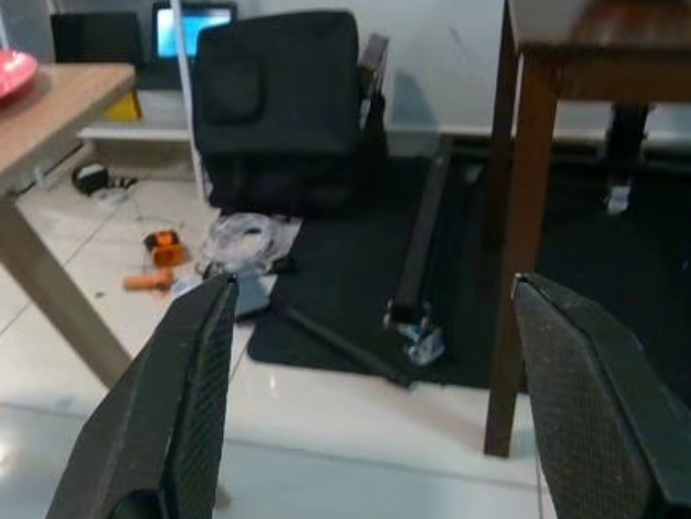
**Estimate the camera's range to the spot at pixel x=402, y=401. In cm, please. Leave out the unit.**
105.8

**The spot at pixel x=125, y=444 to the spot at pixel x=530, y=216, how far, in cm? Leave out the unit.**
70.6

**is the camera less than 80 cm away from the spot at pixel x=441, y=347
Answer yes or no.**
No

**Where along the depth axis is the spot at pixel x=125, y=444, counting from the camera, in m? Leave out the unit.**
0.070

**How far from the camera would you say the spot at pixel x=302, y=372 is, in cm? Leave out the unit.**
111.5

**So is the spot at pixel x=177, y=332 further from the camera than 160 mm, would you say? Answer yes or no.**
No

